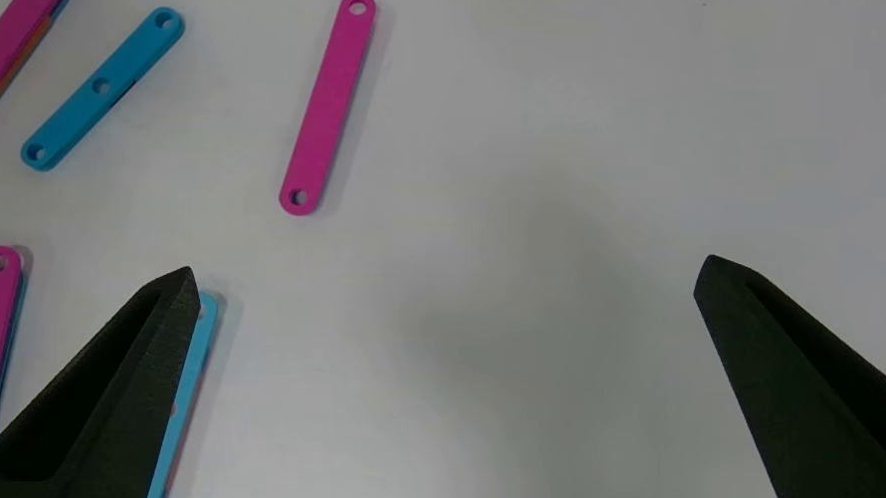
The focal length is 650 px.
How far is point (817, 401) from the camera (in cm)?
8.7
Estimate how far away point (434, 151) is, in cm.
35.0
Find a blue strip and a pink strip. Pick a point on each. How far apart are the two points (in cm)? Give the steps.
Blue strip: pixel (160, 30), depth ≈ 35.8 cm
Pink strip: pixel (355, 18), depth ≈ 35.2 cm
Gap across the image ≈ 10.9 cm
Depth gap = 35.8 - 35.2 = 0.6 cm
Straight-line distance = √(gap across the image² + depth gap²) = √(10.9² + 0.6²) = 10.9 cm
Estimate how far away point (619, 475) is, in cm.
31.6
